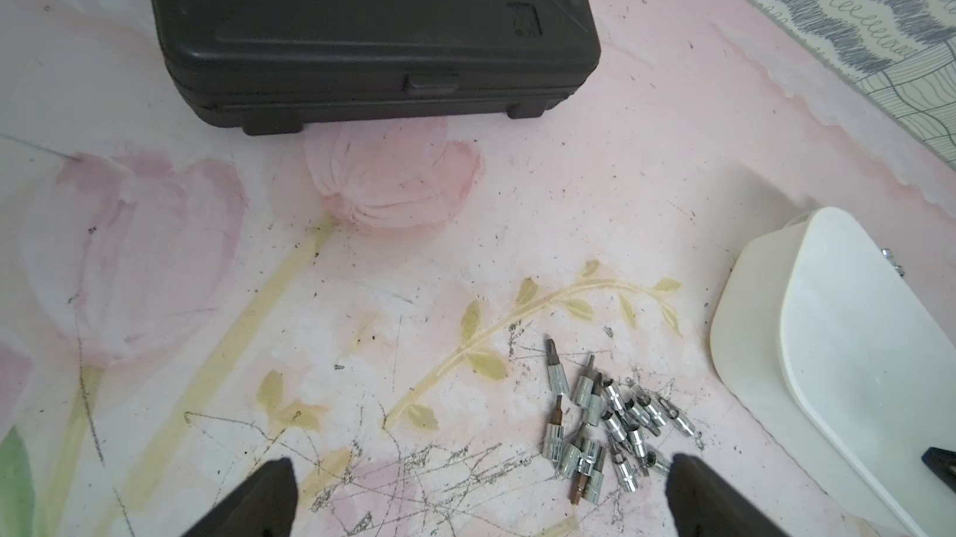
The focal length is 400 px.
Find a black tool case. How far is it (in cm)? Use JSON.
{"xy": [325, 17], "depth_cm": 18.0}
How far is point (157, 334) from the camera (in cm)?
18.8
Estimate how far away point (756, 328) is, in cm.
27.7
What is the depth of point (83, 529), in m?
0.167
